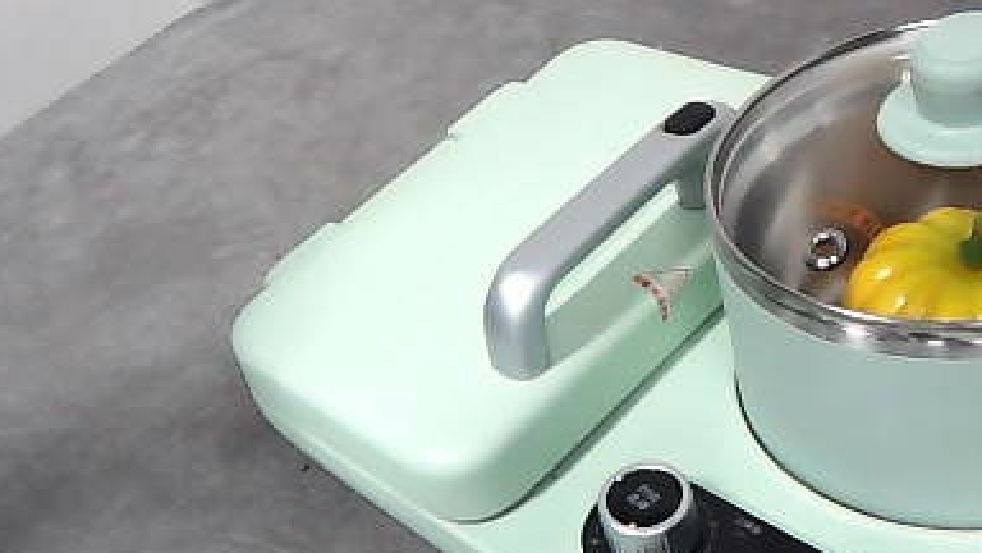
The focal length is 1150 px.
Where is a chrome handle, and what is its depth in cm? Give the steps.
Pixel: (671, 154)
Edges: (488, 350), (727, 108)
Span in pixels = sqrt((727 - 488)^2 + (350 - 108)^2) = 340 px
True span: about 13.3 cm
Depth = focal length * true span / span in pixels = 1150 * 13.3 / 340 = 45.0 cm
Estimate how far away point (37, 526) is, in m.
0.578
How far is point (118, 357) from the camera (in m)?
0.653
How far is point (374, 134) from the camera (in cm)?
73.7
